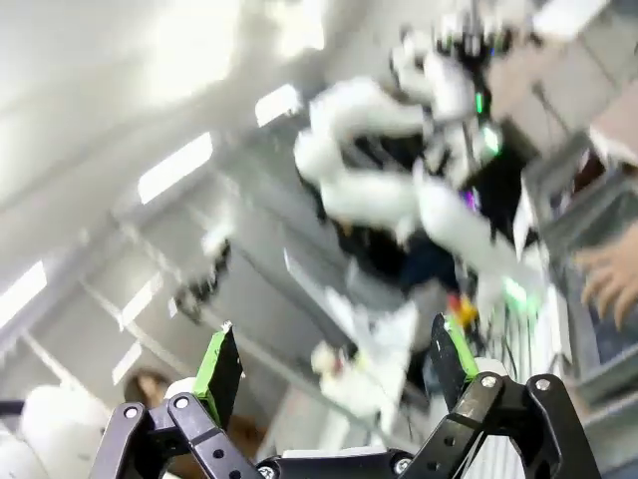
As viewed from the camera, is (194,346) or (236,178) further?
(236,178)

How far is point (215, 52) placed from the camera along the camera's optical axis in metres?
2.414

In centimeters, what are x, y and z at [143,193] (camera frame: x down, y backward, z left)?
(-48.2, -294.3, 155.5)

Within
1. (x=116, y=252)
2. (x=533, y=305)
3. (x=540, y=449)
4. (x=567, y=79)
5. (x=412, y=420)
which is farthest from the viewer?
(x=116, y=252)

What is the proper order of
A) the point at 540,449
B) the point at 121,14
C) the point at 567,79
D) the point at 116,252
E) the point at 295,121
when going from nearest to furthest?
1. the point at 540,449
2. the point at 121,14
3. the point at 567,79
4. the point at 116,252
5. the point at 295,121

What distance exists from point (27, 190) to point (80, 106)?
56.9cm

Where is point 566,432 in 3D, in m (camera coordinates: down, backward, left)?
(0.047, -0.069, -0.064)

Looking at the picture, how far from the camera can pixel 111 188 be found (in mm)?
2434

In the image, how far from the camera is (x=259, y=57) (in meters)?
3.023

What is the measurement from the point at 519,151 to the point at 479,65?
128.1cm

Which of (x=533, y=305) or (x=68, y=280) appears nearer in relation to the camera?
(x=533, y=305)

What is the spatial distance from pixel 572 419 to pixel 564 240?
58.4cm

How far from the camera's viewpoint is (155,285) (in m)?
2.757

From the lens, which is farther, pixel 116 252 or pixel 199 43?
pixel 116 252

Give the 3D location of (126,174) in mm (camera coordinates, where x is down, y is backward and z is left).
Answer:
(-568, -2506, 1490)

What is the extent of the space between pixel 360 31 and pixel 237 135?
8.725ft

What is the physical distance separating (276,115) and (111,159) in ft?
9.475

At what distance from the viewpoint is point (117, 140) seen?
6.990 feet

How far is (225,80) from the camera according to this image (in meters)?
2.844

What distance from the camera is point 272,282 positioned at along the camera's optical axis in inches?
128.30

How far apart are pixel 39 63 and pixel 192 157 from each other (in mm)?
2217

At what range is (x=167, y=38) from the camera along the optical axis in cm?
185.1

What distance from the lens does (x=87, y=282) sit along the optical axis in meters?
2.451
